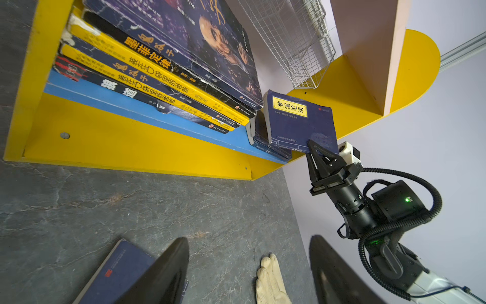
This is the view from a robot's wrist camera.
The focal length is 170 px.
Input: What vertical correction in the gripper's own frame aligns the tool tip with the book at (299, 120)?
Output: The up/down offset of the book at (299, 120) from the tool axis, in the tool frame, is 2.7 cm down.
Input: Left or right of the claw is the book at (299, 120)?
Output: My answer: right.
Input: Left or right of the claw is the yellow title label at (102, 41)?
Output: My answer: left.
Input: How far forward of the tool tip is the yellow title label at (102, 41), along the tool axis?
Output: About 9.3 cm, forward only.
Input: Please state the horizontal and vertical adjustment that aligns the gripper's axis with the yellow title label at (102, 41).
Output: Move the gripper 11.0 cm left and 9.9 cm up.
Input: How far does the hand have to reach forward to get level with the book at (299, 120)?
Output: The book at (299, 120): 29.9 cm.
